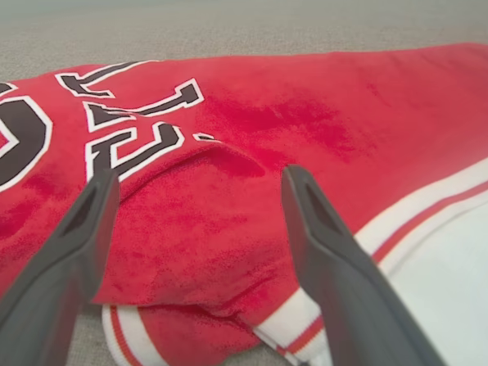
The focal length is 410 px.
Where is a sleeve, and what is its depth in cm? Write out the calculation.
Pixel: (164, 337)
Edge pixels: (106, 340), (258, 341)
Apparent size = sqrt((258 - 106)^2 + (341 - 340)^2) = 152 px
True size ≈ 5.2 cm
Distance = focal length * true size / apparent size = 410 * 5.2 / 152 = 14.0 cm
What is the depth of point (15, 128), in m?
0.168
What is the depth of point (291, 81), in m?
0.189
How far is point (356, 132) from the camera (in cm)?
17.4
